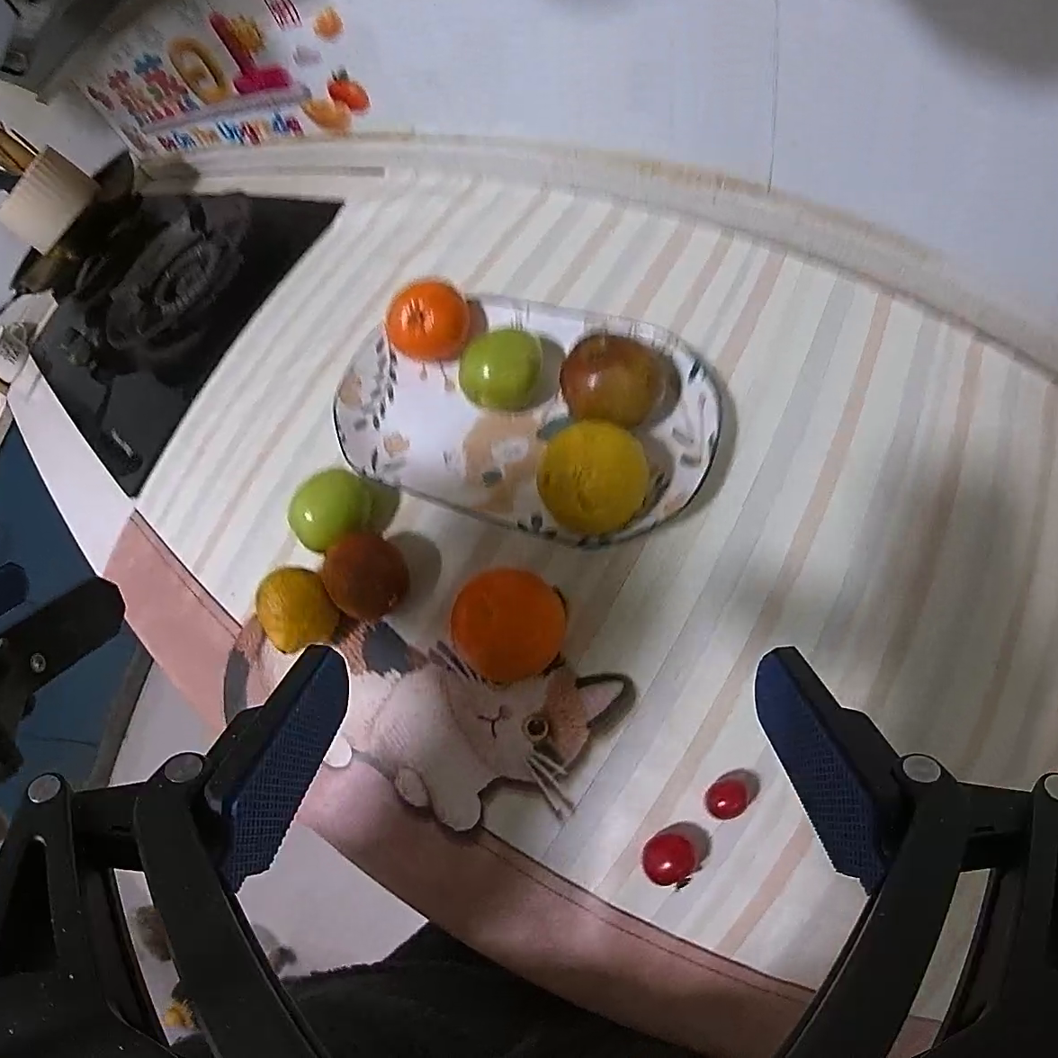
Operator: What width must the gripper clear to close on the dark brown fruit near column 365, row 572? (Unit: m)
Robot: Just about 0.054 m.
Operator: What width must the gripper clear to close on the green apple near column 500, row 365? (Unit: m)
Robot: Just about 0.052 m.
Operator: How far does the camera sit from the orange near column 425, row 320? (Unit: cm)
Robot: That's 36.7 cm.
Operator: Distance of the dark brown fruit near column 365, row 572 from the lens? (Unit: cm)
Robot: Its depth is about 31.9 cm.
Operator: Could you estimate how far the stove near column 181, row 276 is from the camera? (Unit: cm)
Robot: About 55.0 cm.
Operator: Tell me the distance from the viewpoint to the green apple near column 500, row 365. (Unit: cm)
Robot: 34.2 cm from the camera.
